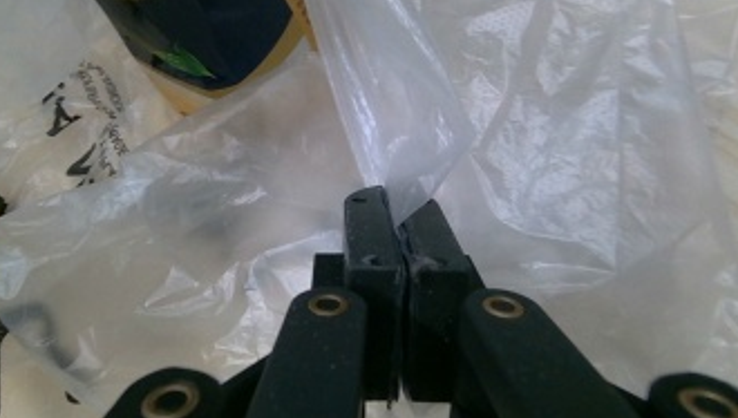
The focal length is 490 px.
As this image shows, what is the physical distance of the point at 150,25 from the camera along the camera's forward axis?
0.358 ft

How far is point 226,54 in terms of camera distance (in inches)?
4.79

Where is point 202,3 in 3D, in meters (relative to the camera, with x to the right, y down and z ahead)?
(-0.038, -0.047, 0.106)

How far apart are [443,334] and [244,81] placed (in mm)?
90

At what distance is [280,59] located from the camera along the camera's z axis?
4.72 inches

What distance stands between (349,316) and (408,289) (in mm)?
14

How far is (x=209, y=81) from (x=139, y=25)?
23 mm

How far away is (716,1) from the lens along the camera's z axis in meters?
0.149

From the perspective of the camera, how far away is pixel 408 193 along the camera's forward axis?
0.104 m

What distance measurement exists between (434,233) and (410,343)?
20mm

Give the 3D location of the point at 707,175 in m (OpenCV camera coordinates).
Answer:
(0.092, -0.009, 0.138)

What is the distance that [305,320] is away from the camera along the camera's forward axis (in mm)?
68

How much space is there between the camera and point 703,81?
0.138 metres

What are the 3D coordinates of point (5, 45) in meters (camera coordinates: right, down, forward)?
(-0.165, -0.074, 0.206)

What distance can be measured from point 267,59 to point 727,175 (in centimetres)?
12.7

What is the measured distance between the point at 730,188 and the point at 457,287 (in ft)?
0.335

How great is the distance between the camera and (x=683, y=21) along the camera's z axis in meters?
0.143

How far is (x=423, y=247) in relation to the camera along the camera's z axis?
83 mm
